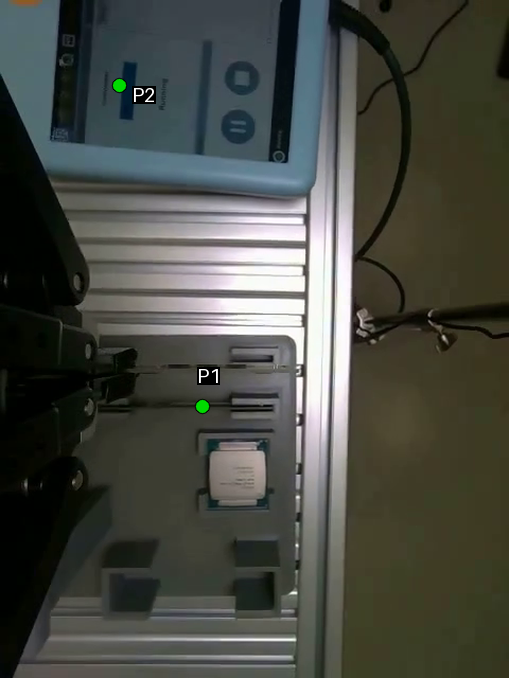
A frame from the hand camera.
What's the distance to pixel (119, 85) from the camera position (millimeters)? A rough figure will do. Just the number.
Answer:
287
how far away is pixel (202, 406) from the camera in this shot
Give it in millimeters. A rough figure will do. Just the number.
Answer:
323
